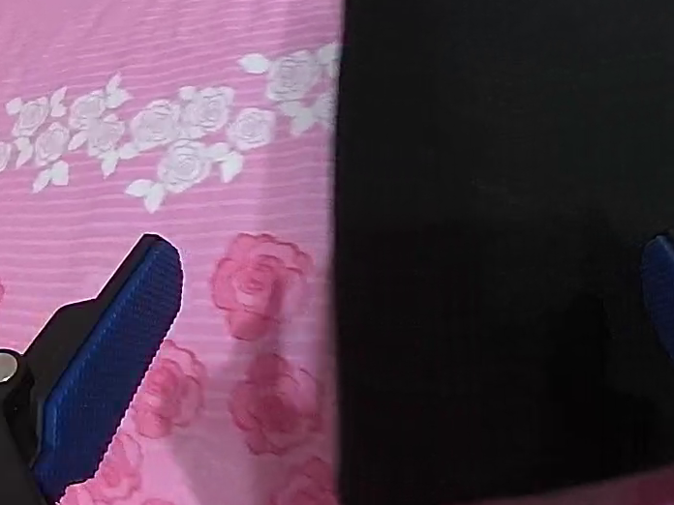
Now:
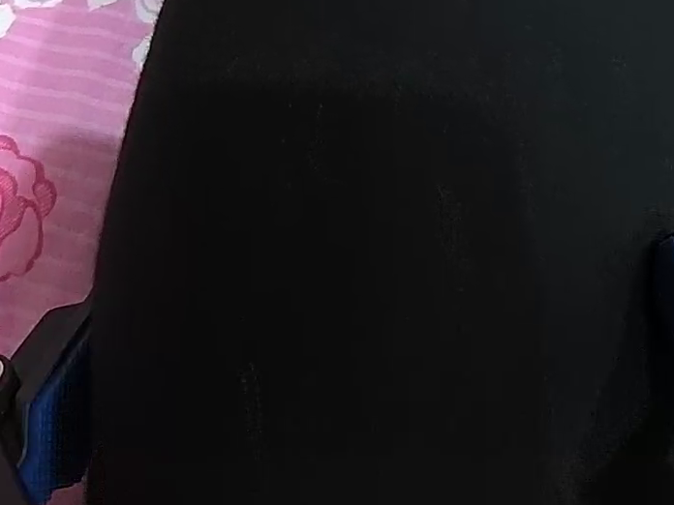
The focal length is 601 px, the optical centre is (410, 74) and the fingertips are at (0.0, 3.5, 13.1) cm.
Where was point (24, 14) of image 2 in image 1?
[250, 154]
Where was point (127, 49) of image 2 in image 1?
[326, 155]
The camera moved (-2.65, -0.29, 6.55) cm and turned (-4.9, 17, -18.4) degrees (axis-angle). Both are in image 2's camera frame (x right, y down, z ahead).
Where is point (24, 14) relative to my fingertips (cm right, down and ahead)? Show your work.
Same point in image 1: (250, 154)
Lens distortion: too large to triangulate
Depth by eye ~ 14.3 cm
Right of the camera ~ -10.8 cm
Down from the camera ~ -1.7 cm
From the fingertips = (right, down, depth) - fingertips = (-10.8, -1.7, 14.3) - (0.0, 3.5, 13.1) = (-10.8, -5.2, 1.2) cm
Between the fingers? no
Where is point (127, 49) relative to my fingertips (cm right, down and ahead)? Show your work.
Same point in image 1: (326, 155)
Lens distortion: too large to triangulate
Depth by eye ~ 14.5 cm
Right of the camera ~ -7.4 cm
Down from the camera ~ -0.6 cm
From the fingertips = (right, down, depth) - fingertips = (-7.4, -0.6, 14.5) - (0.0, 3.5, 13.1) = (-7.4, -4.1, 1.4) cm
Between the fingers? no
